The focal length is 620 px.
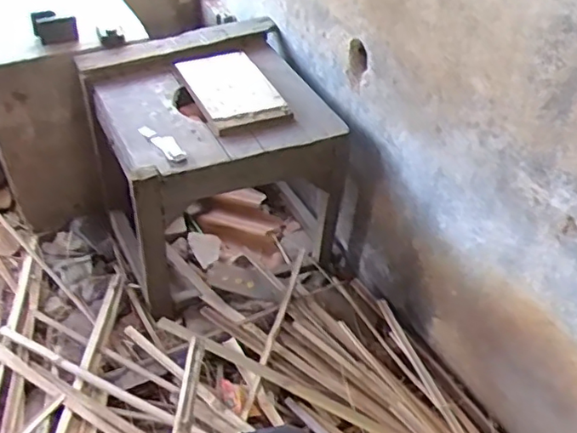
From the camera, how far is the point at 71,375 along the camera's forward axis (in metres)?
1.12

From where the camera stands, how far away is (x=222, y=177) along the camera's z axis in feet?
3.50

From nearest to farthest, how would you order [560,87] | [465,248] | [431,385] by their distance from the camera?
[560,87]
[465,248]
[431,385]

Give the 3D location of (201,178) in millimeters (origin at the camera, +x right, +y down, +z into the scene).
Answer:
(-149, -65, 1051)

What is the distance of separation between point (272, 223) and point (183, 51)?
46.2 cm

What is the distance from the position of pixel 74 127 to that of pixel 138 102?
157mm

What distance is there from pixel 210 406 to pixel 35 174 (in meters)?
0.61

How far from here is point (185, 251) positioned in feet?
4.68

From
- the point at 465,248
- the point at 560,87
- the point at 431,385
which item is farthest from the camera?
the point at 431,385

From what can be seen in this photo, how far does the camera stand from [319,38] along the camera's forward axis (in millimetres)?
1252

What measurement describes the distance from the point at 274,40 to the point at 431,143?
0.51 m

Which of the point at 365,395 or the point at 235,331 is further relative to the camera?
the point at 235,331

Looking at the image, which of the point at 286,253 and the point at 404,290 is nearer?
the point at 404,290

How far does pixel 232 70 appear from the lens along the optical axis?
1252mm

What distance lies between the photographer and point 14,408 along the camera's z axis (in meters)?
1.06

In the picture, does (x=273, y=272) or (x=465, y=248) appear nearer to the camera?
(x=465, y=248)

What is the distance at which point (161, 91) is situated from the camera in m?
1.18

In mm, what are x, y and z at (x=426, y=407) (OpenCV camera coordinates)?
(251, 348, 1117)

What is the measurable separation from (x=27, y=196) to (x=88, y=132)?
255 millimetres

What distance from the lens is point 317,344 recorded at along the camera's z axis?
1.21 meters

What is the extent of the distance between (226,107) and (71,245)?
0.51m

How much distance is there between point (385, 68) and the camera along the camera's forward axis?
108.9cm

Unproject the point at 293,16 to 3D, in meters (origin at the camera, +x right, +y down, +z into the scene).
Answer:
(0.010, -0.414, 1.277)
